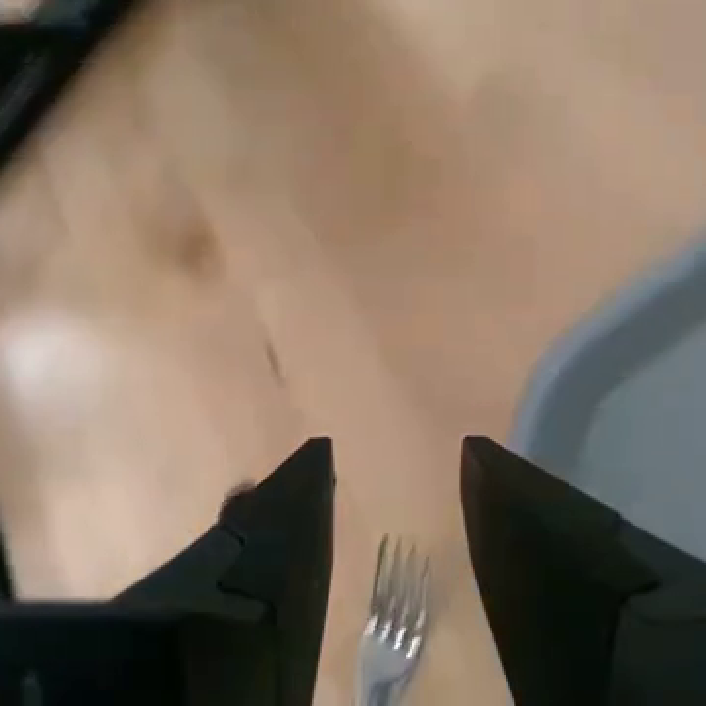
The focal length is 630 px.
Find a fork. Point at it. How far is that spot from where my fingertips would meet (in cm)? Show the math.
Where the fingertips would meet: at (407, 457), depth ≈ 10.9 cm
Fork: at (391, 648), depth ≈ 24.5 cm
Ahead = object depth − fingertip depth = 24.5 − 10.9 = 13.6 cm
Right of the fingertips ≈ 0.7 cm
Down from the fingertips ≈ 9.8 cm
Total distance = √(ahead² + right² + down²) = √(13.6² + 0.7² + 9.8²) = 16.8 cm
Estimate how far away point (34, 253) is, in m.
0.449
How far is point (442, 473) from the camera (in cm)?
25.1
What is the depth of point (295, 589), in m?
0.064
